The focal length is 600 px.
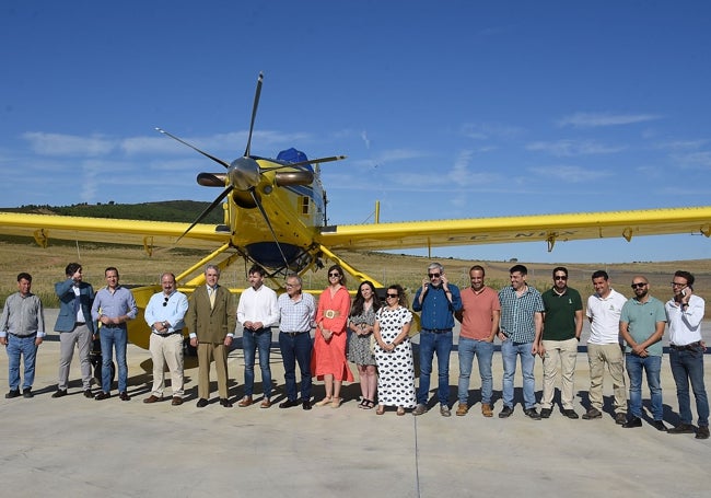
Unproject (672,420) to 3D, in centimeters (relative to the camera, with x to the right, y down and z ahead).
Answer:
(329, 178, 624)

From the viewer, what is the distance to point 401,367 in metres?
6.52

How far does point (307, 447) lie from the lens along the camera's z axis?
5.17m

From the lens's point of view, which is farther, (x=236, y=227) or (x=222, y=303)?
(x=236, y=227)

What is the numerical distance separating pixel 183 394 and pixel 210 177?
362cm

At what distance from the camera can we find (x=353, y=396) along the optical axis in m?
7.44

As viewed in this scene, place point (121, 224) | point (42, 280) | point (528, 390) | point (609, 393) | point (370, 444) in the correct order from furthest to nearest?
point (42, 280)
point (121, 224)
point (609, 393)
point (528, 390)
point (370, 444)

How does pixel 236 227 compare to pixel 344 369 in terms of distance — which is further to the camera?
pixel 236 227

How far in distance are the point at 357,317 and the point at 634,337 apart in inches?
114

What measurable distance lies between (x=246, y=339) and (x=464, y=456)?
2.92 meters

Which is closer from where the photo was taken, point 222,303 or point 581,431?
point 581,431

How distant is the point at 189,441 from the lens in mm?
5324

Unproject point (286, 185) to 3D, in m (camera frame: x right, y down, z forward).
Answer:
(-1.09, -1.00, 9.47)

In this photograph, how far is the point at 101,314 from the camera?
7.07m

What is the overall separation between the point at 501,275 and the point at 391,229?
38.4 meters

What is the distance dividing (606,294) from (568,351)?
0.73 metres

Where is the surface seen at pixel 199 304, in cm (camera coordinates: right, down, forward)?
(-178, 64, 688)

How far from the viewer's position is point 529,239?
42.9ft

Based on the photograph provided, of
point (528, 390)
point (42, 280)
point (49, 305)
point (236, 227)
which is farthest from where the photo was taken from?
point (42, 280)

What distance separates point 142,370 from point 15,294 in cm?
254

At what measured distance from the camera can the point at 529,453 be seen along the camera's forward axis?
504 centimetres

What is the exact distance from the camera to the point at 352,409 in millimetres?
6664

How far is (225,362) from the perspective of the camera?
6.92 metres
